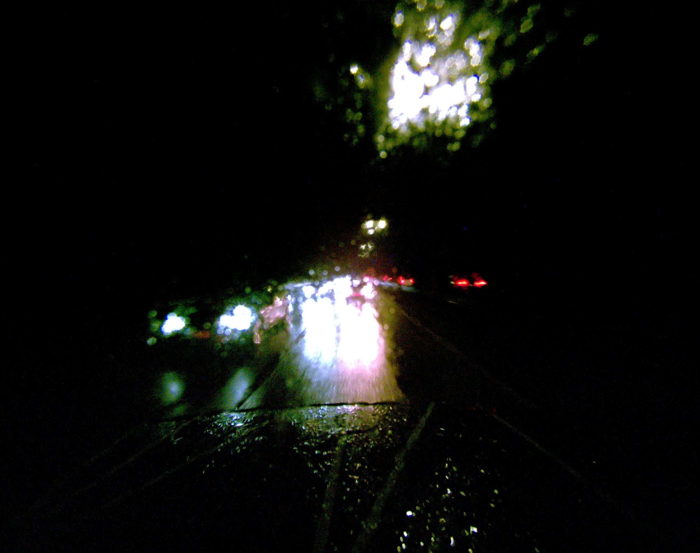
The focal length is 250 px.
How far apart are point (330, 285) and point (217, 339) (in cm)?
1675

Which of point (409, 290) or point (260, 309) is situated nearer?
point (260, 309)

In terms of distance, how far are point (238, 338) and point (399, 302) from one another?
10.5m

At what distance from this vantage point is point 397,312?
10.9 m

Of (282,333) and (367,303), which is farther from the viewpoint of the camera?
(367,303)

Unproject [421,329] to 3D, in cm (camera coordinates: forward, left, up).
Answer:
(736, -211, -151)

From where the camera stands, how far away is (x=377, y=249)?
41.2 meters

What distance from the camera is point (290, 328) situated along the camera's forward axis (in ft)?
27.7

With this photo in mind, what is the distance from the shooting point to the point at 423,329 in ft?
24.8

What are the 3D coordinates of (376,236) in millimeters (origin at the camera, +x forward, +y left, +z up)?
(41177, -4284, 7189)

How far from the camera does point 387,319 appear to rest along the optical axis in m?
9.41

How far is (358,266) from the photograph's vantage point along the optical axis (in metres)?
16.1

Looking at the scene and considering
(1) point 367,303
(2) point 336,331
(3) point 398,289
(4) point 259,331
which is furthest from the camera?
(3) point 398,289

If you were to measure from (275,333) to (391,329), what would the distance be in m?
3.64

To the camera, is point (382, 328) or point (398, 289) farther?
point (398, 289)

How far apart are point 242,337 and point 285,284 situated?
4490 centimetres

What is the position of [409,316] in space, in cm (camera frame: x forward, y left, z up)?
(981, -232, -148)

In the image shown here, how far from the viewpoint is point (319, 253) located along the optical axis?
6107 centimetres

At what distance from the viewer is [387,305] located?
1357cm

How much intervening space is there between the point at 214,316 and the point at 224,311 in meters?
0.45

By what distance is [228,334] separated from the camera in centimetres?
523

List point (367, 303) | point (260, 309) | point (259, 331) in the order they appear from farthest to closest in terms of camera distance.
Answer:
point (367, 303), point (260, 309), point (259, 331)

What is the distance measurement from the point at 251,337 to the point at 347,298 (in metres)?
10.1
